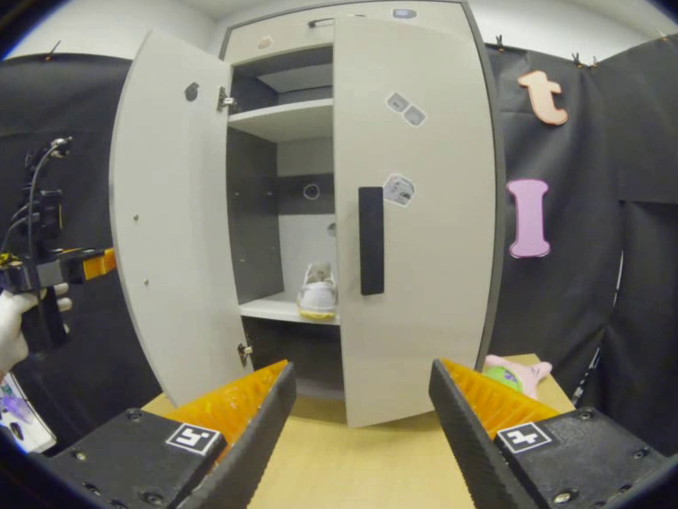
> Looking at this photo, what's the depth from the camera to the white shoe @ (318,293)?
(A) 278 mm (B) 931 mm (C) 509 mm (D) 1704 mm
(C) 509 mm
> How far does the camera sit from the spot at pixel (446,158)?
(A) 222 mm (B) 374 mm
(B) 374 mm
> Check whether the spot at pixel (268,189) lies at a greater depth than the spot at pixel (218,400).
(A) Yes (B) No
(A) Yes
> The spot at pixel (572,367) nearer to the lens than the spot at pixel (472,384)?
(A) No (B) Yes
(A) No
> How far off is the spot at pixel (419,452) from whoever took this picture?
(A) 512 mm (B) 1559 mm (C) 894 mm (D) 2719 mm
(A) 512 mm
